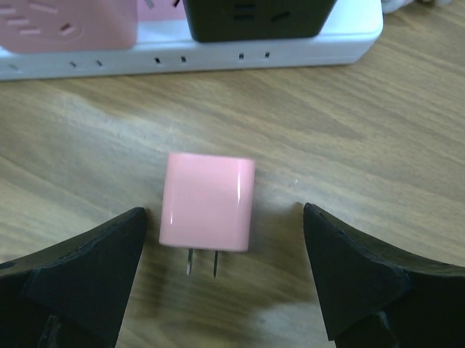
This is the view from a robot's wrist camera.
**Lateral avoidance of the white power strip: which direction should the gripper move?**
right

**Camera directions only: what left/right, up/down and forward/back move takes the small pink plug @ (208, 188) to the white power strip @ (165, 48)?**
left 2.1 cm, up 6.5 cm, forward 0.5 cm

